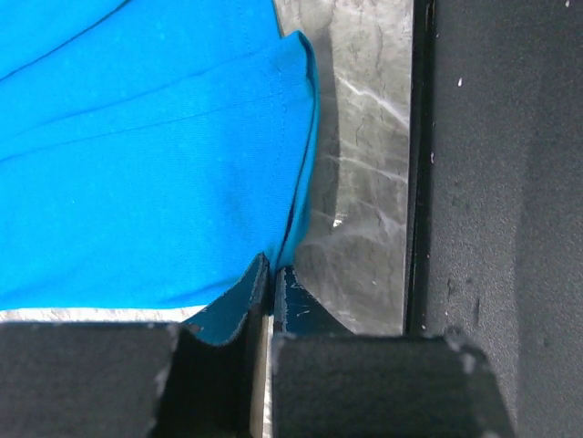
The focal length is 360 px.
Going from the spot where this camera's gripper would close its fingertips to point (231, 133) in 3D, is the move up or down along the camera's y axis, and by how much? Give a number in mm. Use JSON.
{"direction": "up", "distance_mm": 56}

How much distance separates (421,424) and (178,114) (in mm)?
163

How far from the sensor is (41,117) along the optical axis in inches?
7.79

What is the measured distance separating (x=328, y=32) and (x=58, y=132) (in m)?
0.15

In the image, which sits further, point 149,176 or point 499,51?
point 149,176

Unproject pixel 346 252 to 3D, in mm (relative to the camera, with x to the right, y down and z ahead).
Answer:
(23, 13, 148)

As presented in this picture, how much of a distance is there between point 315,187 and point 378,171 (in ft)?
0.09

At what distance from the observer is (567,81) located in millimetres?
115

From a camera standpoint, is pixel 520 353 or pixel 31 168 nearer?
pixel 520 353

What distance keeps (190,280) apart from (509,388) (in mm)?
142

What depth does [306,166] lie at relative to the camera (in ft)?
0.48

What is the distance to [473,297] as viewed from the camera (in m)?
0.13

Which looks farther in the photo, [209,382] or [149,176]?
[149,176]

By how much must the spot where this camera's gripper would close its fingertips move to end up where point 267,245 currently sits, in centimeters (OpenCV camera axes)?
(-0.4, -0.7, 0.8)

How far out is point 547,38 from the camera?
115 mm

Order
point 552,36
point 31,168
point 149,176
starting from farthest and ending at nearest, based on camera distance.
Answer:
point 31,168, point 149,176, point 552,36

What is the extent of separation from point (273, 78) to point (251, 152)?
1.26 inches

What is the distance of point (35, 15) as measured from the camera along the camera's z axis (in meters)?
0.19

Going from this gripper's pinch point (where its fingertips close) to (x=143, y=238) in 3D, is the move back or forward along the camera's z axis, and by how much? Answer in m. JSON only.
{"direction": "forward", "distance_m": 0.032}

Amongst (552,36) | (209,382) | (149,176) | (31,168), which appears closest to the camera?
(209,382)

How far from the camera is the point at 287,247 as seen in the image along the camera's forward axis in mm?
150

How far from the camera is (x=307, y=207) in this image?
0.15 meters

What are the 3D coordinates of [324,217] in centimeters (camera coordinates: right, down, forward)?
(1.4, -0.2, 14.9)

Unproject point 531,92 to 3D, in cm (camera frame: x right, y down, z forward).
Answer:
(8.1, -4.3, 11.9)

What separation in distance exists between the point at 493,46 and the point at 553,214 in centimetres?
6.1

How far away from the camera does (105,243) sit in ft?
0.63

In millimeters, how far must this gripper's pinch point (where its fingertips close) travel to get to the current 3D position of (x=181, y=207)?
56
